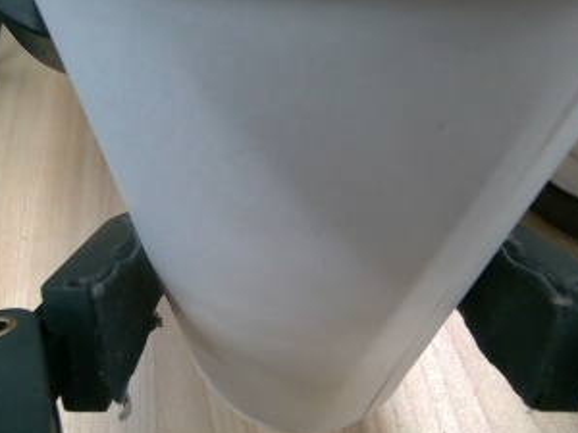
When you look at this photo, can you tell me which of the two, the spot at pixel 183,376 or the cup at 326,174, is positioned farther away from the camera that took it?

spot at pixel 183,376

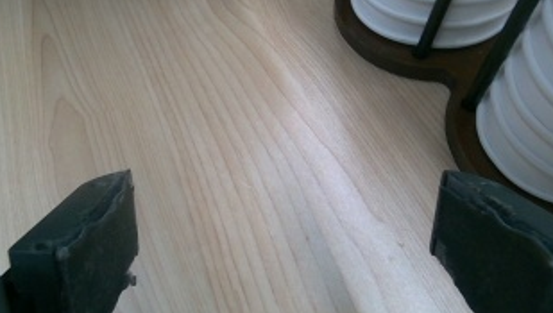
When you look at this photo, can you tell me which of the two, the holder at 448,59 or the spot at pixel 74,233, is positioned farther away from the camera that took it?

holder at 448,59

